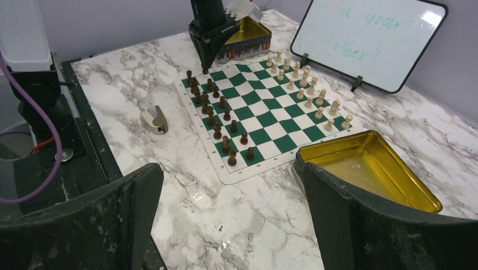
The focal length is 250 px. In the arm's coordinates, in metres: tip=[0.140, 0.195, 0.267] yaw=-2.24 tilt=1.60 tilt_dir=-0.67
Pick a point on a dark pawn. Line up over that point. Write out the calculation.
Dark pawn: pixel (244, 140)
Spot straight below the gripper: below the picture
Offset right in the picture ≈ 0.029 m
Offset up in the picture ≈ 0.232 m
Picture right, in the arm's axes = (cos(yaw), sin(yaw)) = (cos(-2.24), sin(-2.24)) = (-0.620, -0.784)
Picture up, in the arm's axes = (-sin(yaw), cos(yaw)) = (0.784, -0.620)
Move = offset right × picture right + offset up × picture up = 0.029 × (-0.620, -0.784) + 0.232 × (0.784, -0.620) = (0.164, -0.167) m
Target = tip + move = (0.140, 0.195) + (0.164, -0.167) = (0.304, 0.028) m
Distance to move = √(0.164² + (-0.167)²) = 0.234 m
Already lined up (within 0.02 m)? 0.234 ≥ 0.02, so no
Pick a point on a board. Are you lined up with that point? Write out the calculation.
Board: pixel (271, 115)
Spot straight below the gripper: below the picture
Offset right in the picture ≈ 0.089 m
Offset up in the picture ≈ 0.311 m
Picture right, in the arm's axes = (cos(yaw), sin(yaw)) = (cos(-2.24), sin(-2.24)) = (-0.620, -0.784)
Picture up, in the arm's axes = (-sin(yaw), cos(yaw)) = (0.784, -0.620)
Move = offset right × picture right + offset up × picture up = 0.089 × (-0.620, -0.784) + 0.311 × (0.784, -0.620) = (0.189, -0.263) m
Target = tip + move = (0.140, 0.195) + (0.189, -0.263) = (0.329, -0.068) m
Distance to move = √(0.189² + (-0.263)²) = 0.324 m
Lined up (within 0.02 m)? 0.324 ≥ 0.02, so no
